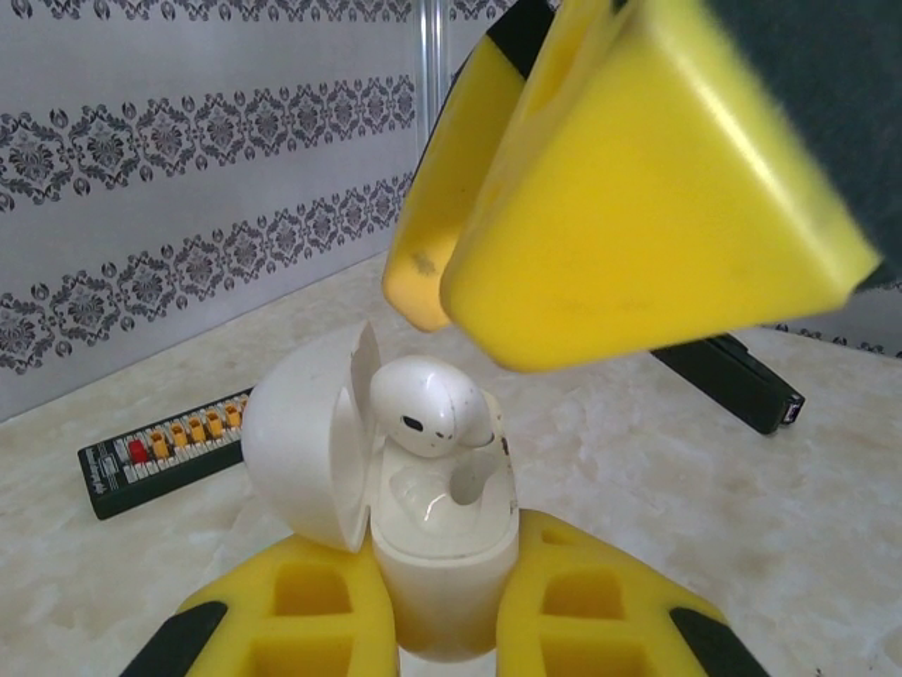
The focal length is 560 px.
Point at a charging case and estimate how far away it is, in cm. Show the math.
Location: (443, 515)
Opposite edges: (290, 354), (504, 582)
Apparent size = √((504 − 290)² + (582 − 354)²) = 313 px
True size ≈ 4.2 cm
Distance from the camera = focal length × true size ÷ apparent size = 560 × 4.2 ÷ 313 = 7.5 cm
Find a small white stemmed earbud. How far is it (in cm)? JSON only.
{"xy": [430, 408], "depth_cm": 8.2}
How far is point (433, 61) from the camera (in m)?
0.770
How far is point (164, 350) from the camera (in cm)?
57.8
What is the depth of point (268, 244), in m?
0.656
